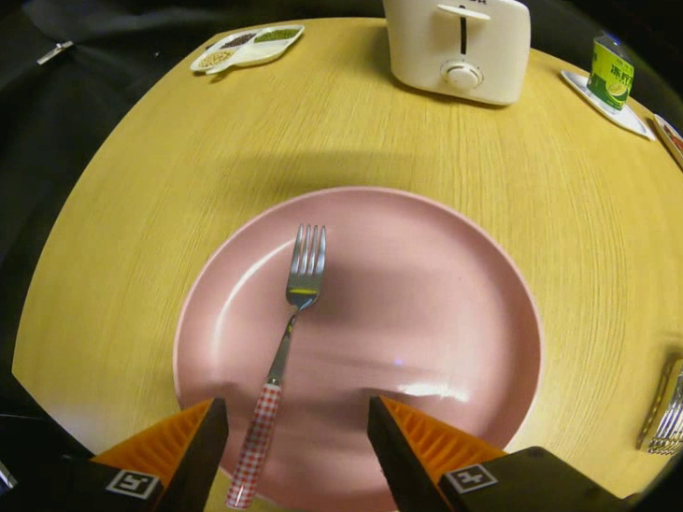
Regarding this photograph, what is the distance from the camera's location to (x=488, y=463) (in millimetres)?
64

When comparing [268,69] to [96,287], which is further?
[268,69]

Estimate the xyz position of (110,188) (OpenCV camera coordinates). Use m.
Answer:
(-0.233, -0.090, 0.245)

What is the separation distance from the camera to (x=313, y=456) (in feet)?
0.420

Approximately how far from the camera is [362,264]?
174mm

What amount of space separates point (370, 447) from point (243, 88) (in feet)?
1.321

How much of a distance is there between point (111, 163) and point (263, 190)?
0.224 meters

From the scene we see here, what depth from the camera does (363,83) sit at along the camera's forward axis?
0.895 feet

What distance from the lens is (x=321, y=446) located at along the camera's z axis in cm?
13.1

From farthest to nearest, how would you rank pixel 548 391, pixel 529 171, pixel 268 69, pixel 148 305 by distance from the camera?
pixel 268 69, pixel 529 171, pixel 148 305, pixel 548 391

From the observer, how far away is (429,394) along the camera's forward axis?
139 millimetres

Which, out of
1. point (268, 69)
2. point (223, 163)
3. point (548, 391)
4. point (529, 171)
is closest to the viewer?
point (548, 391)

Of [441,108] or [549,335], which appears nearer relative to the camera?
[549,335]

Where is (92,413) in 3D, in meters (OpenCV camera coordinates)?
(-0.194, 0.138, 0.149)

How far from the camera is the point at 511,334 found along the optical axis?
0.467ft

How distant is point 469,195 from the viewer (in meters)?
0.197

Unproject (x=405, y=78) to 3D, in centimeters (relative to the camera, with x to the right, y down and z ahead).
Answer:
(6.7, -19.2, 23.8)

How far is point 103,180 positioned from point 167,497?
1.140 feet

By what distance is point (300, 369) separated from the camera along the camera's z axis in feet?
0.495

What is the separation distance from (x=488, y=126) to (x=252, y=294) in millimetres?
253

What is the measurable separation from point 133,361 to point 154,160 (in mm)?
221
